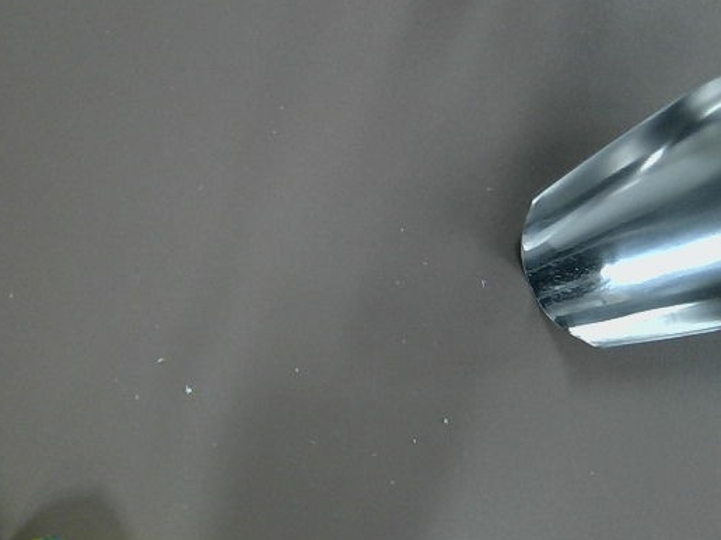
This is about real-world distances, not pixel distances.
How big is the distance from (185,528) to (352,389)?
9.9 centimetres

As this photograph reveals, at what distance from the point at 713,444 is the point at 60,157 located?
329 mm

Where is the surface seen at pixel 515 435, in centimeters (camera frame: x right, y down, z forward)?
(6.8, 7.2, 28.0)

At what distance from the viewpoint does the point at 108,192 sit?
0.32m

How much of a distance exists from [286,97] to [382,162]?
58 millimetres

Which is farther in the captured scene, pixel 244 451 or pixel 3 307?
pixel 3 307

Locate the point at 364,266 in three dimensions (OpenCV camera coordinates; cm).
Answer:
(0.2, -0.2, 29.8)

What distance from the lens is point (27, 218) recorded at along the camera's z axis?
0.33 meters

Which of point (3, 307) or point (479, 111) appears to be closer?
point (479, 111)

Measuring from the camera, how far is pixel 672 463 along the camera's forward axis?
0.884 ft

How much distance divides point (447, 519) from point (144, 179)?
212 mm

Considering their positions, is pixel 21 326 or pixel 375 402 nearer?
pixel 375 402

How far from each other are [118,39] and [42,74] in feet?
0.14

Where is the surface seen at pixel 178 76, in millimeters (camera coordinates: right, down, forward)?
(-89, -95, 321)

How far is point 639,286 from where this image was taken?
0.872ft

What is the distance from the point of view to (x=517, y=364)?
0.28 m

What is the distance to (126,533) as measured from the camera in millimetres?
302

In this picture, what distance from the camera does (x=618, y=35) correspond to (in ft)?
0.95

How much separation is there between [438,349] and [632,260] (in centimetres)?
9.1

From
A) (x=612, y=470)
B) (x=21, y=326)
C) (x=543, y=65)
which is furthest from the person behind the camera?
(x=21, y=326)

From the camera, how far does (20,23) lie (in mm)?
337

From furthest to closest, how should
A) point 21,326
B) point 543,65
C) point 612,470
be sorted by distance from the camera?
1. point 21,326
2. point 543,65
3. point 612,470

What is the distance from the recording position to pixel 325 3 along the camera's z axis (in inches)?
12.35
